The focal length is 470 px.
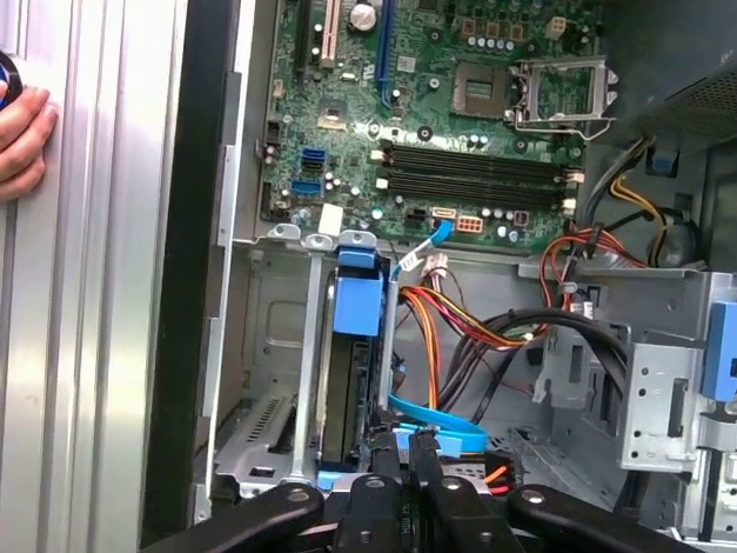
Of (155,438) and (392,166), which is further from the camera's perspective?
(392,166)

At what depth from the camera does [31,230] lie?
1.222 ft

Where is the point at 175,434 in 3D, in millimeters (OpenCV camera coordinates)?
(-85, 69, 203)

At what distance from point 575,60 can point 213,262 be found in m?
0.309

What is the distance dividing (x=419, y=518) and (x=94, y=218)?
36.1cm

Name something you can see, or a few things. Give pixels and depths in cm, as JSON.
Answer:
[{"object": "disk", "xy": [354, 347], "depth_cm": 22.6}]

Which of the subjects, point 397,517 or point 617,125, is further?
point 617,125

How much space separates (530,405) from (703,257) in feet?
0.601

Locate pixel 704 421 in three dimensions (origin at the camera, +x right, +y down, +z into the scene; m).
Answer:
(0.163, 0.070, 0.221)

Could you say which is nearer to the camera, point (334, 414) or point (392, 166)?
point (334, 414)

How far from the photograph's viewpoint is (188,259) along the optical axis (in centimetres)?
20.2

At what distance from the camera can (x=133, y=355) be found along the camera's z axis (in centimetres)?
37.6

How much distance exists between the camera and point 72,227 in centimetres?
37.4

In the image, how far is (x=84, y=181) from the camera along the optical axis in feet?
1.224

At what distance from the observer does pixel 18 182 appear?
357mm

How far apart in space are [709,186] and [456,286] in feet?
0.732

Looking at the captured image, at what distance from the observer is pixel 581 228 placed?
35.9cm

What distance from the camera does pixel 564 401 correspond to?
32.5cm
